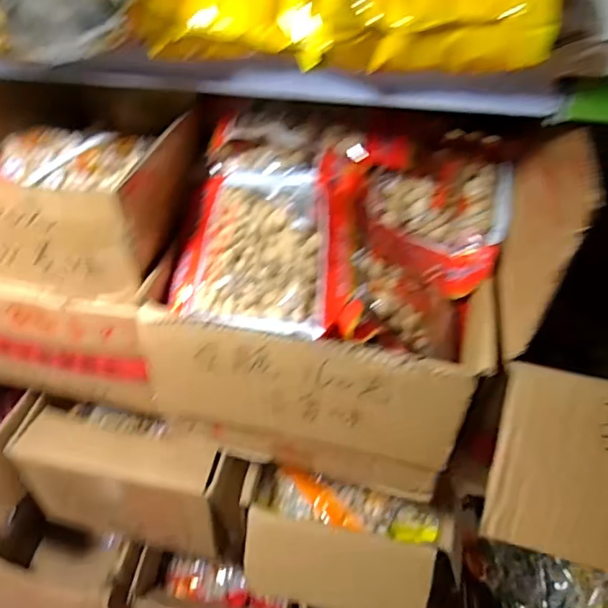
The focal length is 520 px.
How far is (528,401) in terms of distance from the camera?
21.37 inches

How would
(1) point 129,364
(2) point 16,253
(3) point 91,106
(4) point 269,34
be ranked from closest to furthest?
(4) point 269,34 → (2) point 16,253 → (1) point 129,364 → (3) point 91,106

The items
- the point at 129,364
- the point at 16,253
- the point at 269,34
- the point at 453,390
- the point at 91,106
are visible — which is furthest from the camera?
the point at 91,106

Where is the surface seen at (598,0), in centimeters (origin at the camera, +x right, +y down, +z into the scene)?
(22.3, -23.3, 41.7)

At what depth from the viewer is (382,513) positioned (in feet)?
2.989

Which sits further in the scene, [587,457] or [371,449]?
[371,449]

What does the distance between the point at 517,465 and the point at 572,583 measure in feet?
3.104

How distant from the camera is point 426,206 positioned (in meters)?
0.683

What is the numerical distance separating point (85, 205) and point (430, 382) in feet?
1.265

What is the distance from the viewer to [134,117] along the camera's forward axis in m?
1.005

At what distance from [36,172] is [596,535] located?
2.607 ft

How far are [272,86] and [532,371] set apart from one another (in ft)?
1.262

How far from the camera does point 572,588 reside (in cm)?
127.1

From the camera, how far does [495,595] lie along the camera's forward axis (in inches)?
46.89

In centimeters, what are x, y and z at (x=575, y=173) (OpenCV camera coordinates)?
(23.8, -11.8, 48.9)

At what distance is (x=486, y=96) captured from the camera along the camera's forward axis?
0.505 metres

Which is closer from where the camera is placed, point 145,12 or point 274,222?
point 145,12

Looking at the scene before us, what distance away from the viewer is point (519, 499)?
21.59 inches

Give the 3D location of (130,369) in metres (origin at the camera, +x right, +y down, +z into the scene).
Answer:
(-0.238, 0.088, 0.694)

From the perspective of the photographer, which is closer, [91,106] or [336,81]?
[336,81]

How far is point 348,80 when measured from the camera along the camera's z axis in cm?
52.1

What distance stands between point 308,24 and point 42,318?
0.497 metres

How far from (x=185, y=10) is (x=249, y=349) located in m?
0.326
